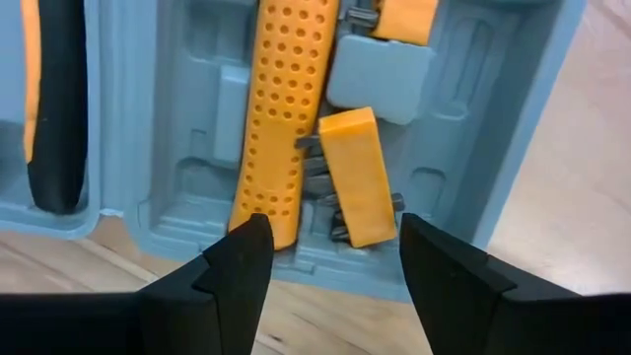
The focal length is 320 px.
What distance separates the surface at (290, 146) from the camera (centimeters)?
About 10.3cm
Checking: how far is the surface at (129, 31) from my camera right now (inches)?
About 3.7in
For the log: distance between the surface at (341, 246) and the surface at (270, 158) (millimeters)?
About 42mm
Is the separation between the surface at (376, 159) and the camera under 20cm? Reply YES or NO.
YES
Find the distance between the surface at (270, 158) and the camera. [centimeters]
About 10.5cm
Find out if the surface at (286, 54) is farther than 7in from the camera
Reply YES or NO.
NO
